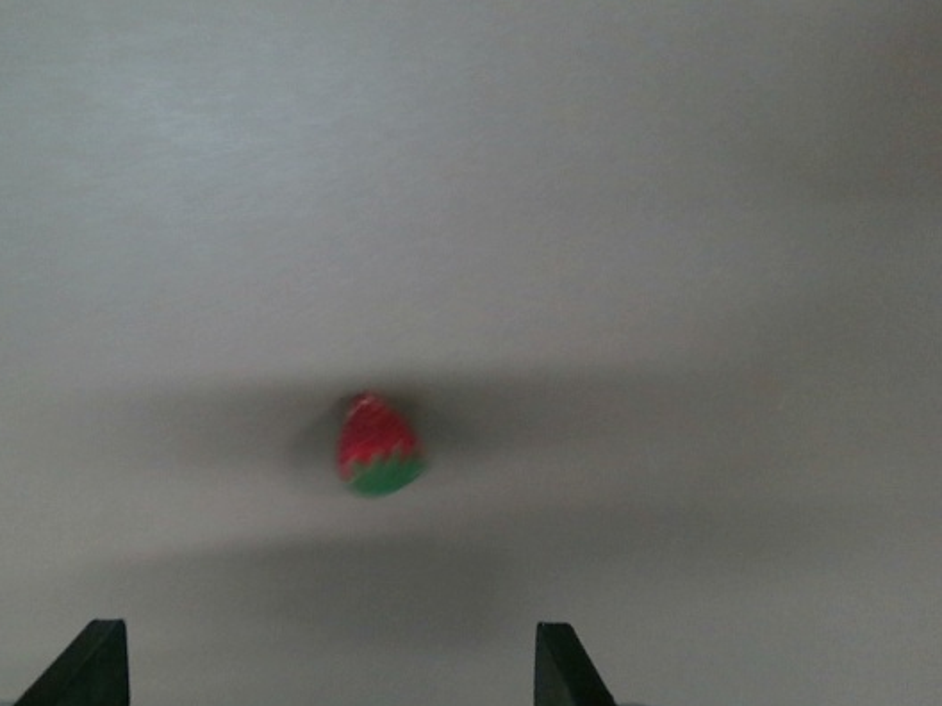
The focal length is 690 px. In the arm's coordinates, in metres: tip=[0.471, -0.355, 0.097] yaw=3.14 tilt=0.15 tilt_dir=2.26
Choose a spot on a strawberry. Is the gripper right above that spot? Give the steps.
Strawberry: pixel (380, 453)
Where the gripper would land: (324, 492)
Error right in the image ≈ 0.019 m
Error up in the image ≈ 0.021 m
Image right, in the arm's axes = (cos(yaw), sin(yaw)) = (cos(3.14), sin(3.14)) = (-1.000, 0.002)
Image up, in the arm's axes = (-sin(yaw), cos(yaw)) = (-0.002, -1.000)
Move = error right * image right + error up * image up = 0.019 * (-1.000, 0.002) + 0.021 * (-0.002, -1.000) = (-0.019, -0.021) m
New position = tip + move = (0.471, -0.355) + (-0.019, -0.021) = (0.452, -0.376) m
Length of the move = sqrt((-0.019)^2 + (-0.021)^2) = 0.028 m
Lined up (within 0.02 m)? 0.028 >= 0.02, so no
